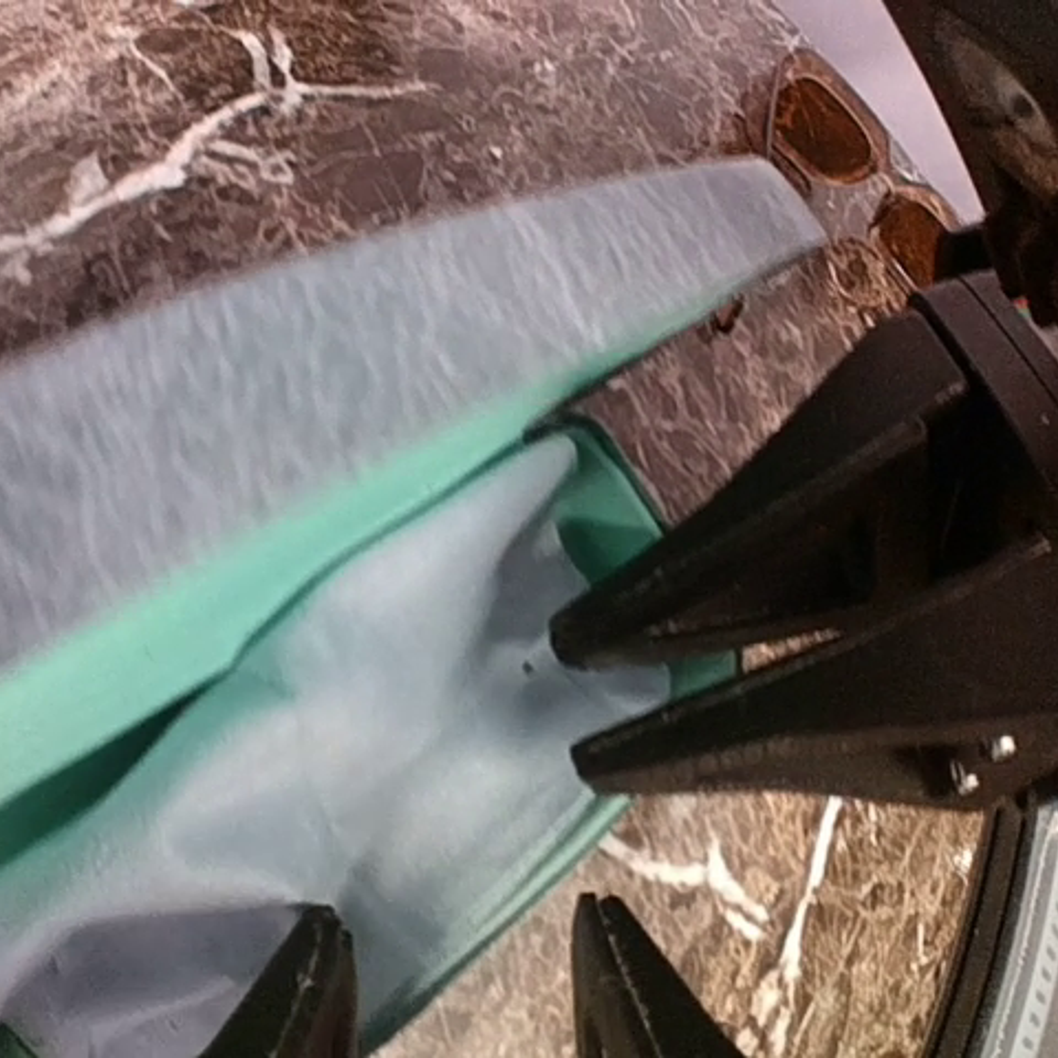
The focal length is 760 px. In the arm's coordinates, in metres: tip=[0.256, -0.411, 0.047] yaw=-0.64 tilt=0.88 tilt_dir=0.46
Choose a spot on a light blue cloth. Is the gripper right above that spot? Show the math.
Light blue cloth: pixel (375, 770)
Spot straight below the gripper: (402, 912)
Gap right in the image ≈ -0.005 m
Gap up in the image ≈ 0.023 m
Image right, in the arm's axes = (cos(yaw), sin(yaw)) = (cos(-0.64), sin(-0.64)) = (0.802, -0.597)
Image up, in the arm's axes = (-sin(yaw), cos(yaw)) = (0.597, 0.802)
Move = gap right × image right + gap up × image up = -0.005 × (0.802, -0.597) + 0.023 × (0.597, 0.802) = (0.010, 0.021) m
Goal = tip + move = (0.256, -0.411) + (0.010, 0.021) = (0.266, -0.390) m
Length of the move = √(0.010² + 0.021²) = 0.023 m
Lined up (within 0.02 m)? 0.023 ≥ 0.02, so no
